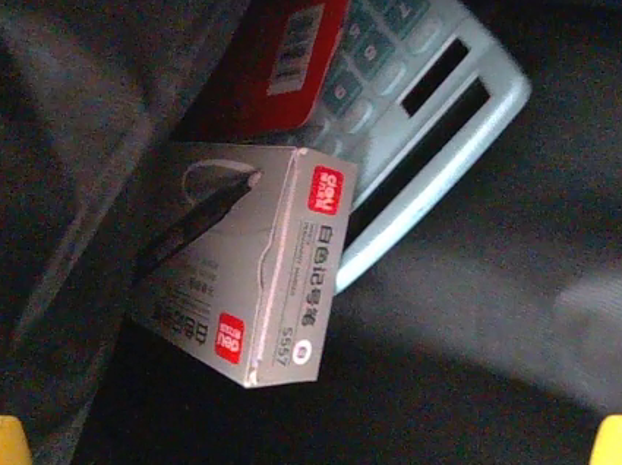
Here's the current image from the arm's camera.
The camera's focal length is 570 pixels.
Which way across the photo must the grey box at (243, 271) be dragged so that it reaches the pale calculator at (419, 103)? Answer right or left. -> right
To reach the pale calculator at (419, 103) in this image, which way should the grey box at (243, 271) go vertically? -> up
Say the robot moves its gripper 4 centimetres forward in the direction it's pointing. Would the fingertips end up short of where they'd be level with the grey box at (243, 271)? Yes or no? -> yes
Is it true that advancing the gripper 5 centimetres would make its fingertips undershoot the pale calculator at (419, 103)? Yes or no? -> yes
